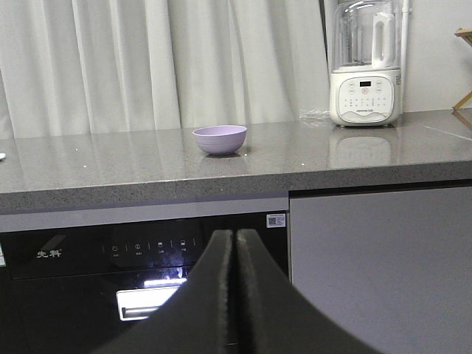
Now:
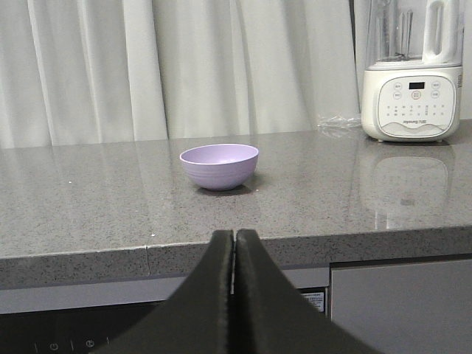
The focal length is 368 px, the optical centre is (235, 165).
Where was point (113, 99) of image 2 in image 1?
[138, 97]
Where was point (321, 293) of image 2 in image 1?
[284, 214]
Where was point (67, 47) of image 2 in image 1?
[104, 57]
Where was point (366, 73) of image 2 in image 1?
[331, 75]
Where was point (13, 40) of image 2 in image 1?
[63, 51]
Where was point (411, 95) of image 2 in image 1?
[361, 91]
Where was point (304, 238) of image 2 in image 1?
[271, 175]
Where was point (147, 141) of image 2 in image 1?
[165, 130]
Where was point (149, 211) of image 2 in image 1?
[173, 165]
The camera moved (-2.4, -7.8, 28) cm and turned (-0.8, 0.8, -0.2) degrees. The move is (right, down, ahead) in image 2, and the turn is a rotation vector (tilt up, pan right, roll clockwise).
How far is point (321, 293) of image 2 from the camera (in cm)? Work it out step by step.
Same point in image 1: (284, 214)
Lens distortion: small
Without the rotation = (284, 214) rotated by (0.8, -0.8, 0.2) degrees = (279, 209)
Disparity in y = 209 - 293 = -84 px
Pixels from centre = 209 - 165 = 44 px
Depth = (focal length * move down - pixels from centre * move ahead) / disparity = (368 * (-7.8) - 44 * 28) / (-84) = (-2870.4 - 1232) / (-84) = -4102.4 / (-84) = 48.8 cm
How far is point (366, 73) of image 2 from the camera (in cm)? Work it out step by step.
Same point in image 1: (331, 75)
Lens distortion: small
Without the rotation = (331, 75) rotated by (0.8, -0.8, 0.2) degrees = (326, 70)
Disparity in x = 326 - 366 = -40 px
Pixels from centre = 326 - 235 = 91 px
Depth = (focal length * move right - pixels from centre * move ahead) / disparity = (368 * (-2.4) - 91 * 28) / (-40) = (-883.2 - 2548) / (-40) = -3431.2 / (-40) = 85.8 cm
